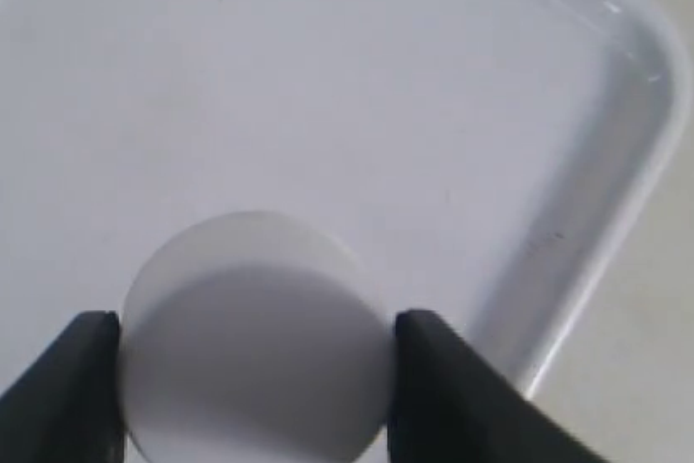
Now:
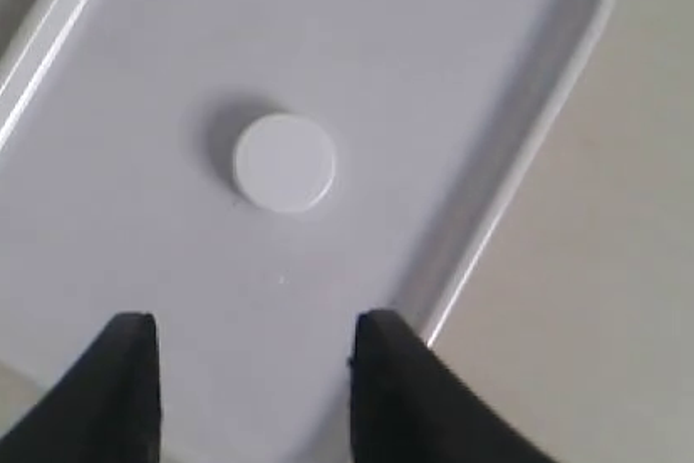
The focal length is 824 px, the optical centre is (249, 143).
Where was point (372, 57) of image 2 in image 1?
[353, 162]
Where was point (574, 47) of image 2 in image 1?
[633, 165]
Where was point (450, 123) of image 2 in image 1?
[456, 262]
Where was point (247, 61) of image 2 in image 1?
[174, 158]
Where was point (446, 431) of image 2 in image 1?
on the gripper
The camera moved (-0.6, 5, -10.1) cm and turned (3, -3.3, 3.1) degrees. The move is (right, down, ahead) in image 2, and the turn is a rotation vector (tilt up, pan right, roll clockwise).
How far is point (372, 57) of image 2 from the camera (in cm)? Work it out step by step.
In image 1: (353, 162)
Lens distortion: small
With the camera's turn undone = (353, 162) rotated by (-3, 3.3, -3.1) degrees = (404, 199)
Parallax in y = 199 − 57 = 142 px
Pixels from centre = 199 − 143 = 56 px
Depth = (focal length × move down − pixels from centre × move ahead) ÷ parallax = (824 × 5 − 56 × (-10.1)) ÷ 142 = (4120 − (-565.6)) ÷ 142 = 4685.6 ÷ 142 = 33.0 cm
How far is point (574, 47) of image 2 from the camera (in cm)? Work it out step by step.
In image 1: (633, 165)
Lens distortion: small
With the camera's turn undone = (633, 165) rotated by (-3, 3.3, -3.1) degrees = (695, 187)
Parallax in y = 187 − 47 = 140 px
Pixels from centre = 187 − 143 = 44 px
Depth = (focal length × move down − pixels from centre × move ahead) ÷ parallax = (824 × 5 − 44 × (-10.1)) ÷ 140 = (4120 − (-444.4)) ÷ 140 = 4564.4 ÷ 140 = 32.6 cm
